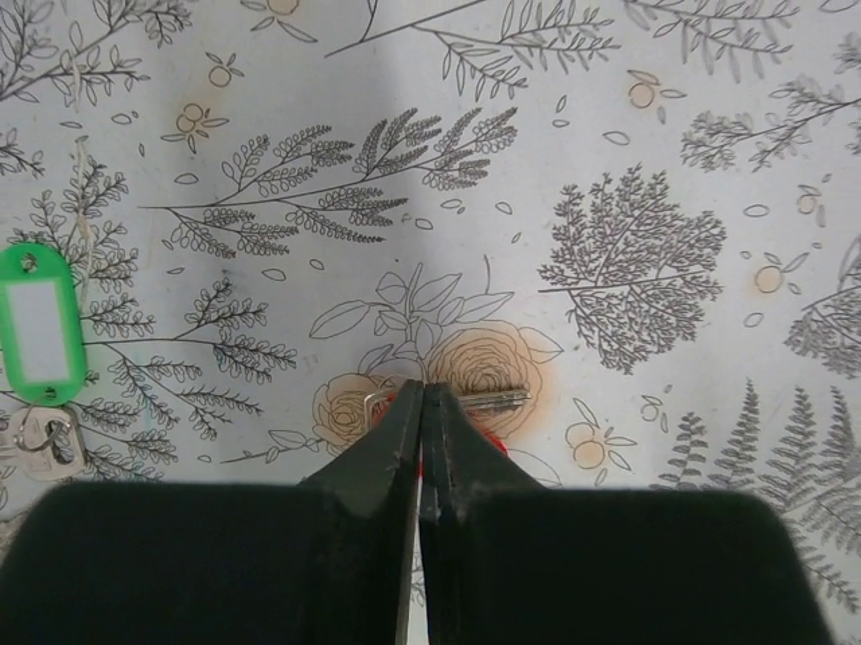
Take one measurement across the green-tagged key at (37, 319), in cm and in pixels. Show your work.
True size: about 5.0 cm
Edges: (25, 242), (52, 406)
Apparent size = sqrt((52 - 25)^2 + (406 - 242)^2) = 166 px
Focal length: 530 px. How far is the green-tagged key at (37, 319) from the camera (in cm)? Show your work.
Distance = focal length * true size / apparent size = 530 * 5.0 / 166 = 16.0 cm
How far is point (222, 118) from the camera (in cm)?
14.9
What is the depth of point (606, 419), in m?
0.173
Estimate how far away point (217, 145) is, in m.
0.150
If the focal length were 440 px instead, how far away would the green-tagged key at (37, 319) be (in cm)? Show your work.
Distance = focal length * true size / apparent size = 440 * 5.0 / 166 = 13.3 cm
